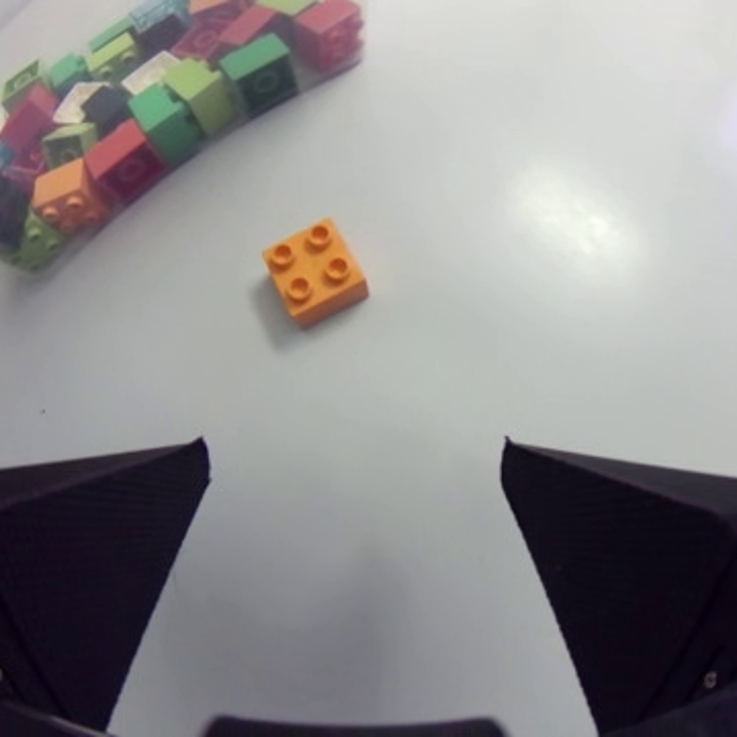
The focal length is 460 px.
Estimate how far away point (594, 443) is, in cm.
16.5
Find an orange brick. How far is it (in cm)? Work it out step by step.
Location: (320, 283)
Endpoints: (279, 291), (350, 255)
Size in pixels = sqrt((350 - 279)^2 + (291 - 255)^2) = 80 px
Real size ≈ 3.0 cm
Depth = focal length * real size / size in pixels = 460 * 3.0 / 80 = 17.2 cm
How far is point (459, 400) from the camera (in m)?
0.176
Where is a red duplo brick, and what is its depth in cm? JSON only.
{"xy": [123, 164], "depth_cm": 19.2}
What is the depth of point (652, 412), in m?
0.164
